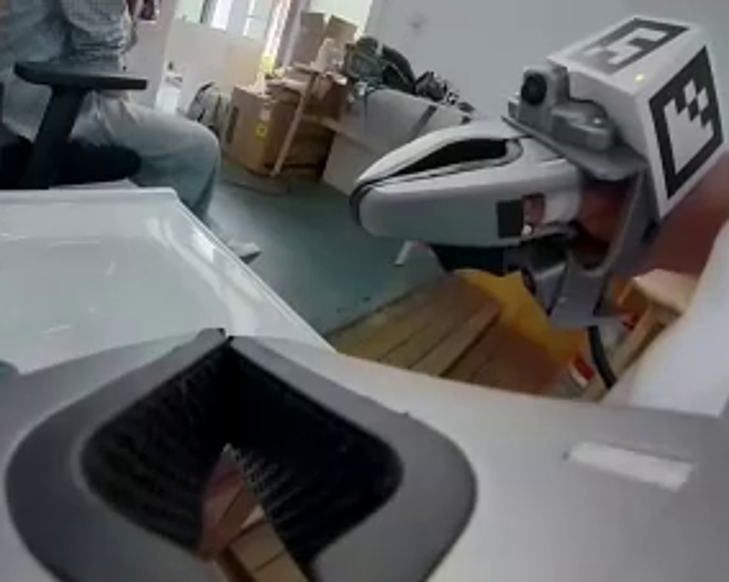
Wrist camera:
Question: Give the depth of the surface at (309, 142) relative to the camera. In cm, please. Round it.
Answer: Depth: 253 centimetres.

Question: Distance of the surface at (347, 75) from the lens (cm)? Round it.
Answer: Close to 183 centimetres.

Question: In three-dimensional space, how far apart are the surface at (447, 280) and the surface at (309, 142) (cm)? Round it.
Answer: Just about 129 centimetres.

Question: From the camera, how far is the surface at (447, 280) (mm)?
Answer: The camera is 2165 millimetres from the surface at (447, 280).

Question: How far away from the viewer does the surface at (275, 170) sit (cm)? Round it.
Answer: It's roughly 238 centimetres from the lens.

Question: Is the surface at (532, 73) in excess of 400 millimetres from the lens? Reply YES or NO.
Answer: NO

